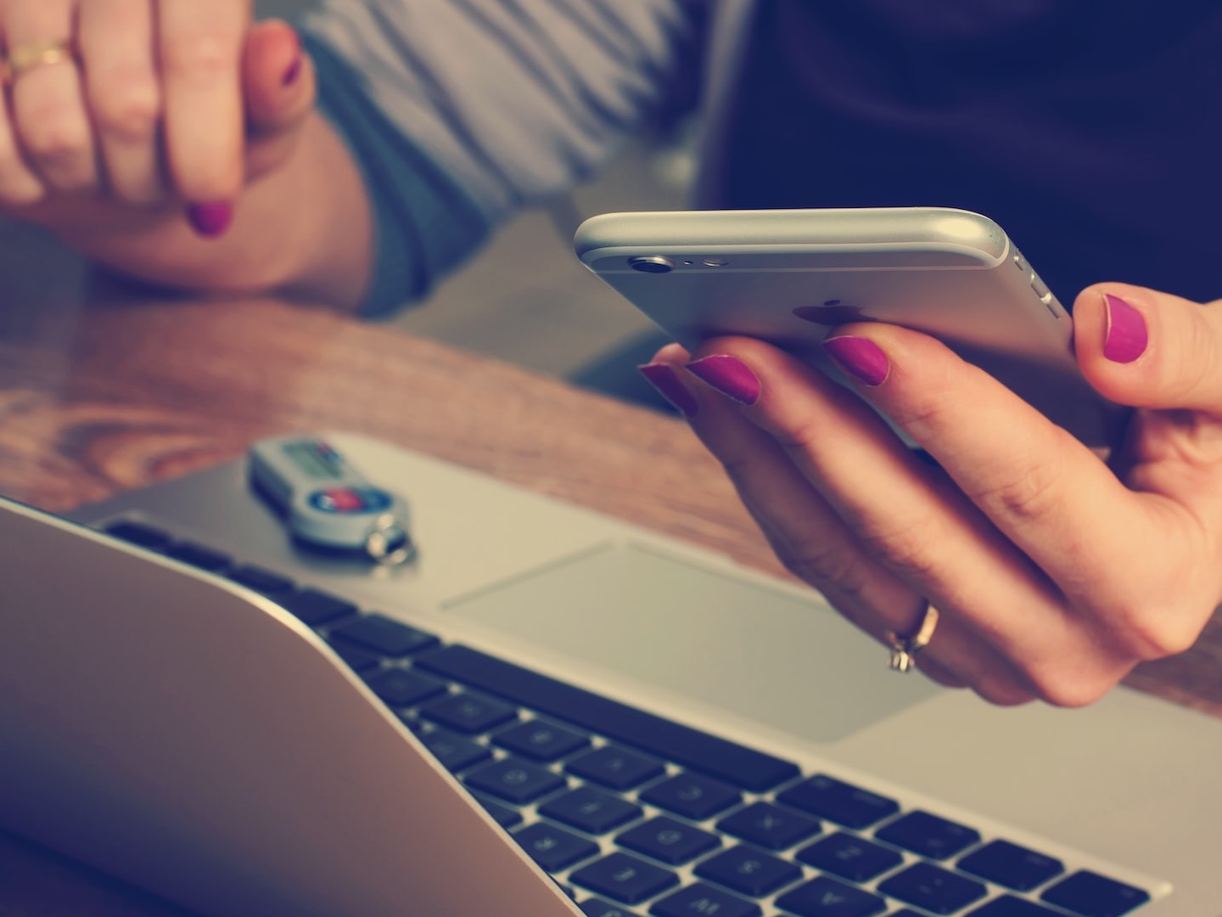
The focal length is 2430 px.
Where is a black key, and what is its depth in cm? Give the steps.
Position in the image: (612, 718)
Opposite edges: (427, 656), (795, 777)
Size in pixels = sqrt((795 - 427)^2 + (777 - 656)^2) = 387 px
Actual size: about 7.5 cm
Depth = focal length * actual size / size in pixels = 2430 * 7.5 / 387 = 47.1 cm
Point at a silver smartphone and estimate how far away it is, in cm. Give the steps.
Position in the image: (854, 286)
Opposite edges: (580, 232), (1122, 408)
Size in pixels = sqrt((1122 - 580)^2 + (408 - 232)^2) = 570 px
Actual size: about 9.2 cm
Depth = focal length * actual size / size in pixels = 2430 * 9.2 / 570 = 39.2 cm
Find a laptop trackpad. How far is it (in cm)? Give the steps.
Position in the image: (700, 637)
Opposite edges: (451, 603), (930, 695)
Size in pixels = sqrt((930 - 451)^2 + (695 - 603)^2) = 488 px
Actual size: about 10.5 cm
Depth = focal length * actual size / size in pixels = 2430 * 10.5 / 488 = 52.3 cm
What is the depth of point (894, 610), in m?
0.472
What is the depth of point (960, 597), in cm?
44.5
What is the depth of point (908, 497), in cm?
43.7
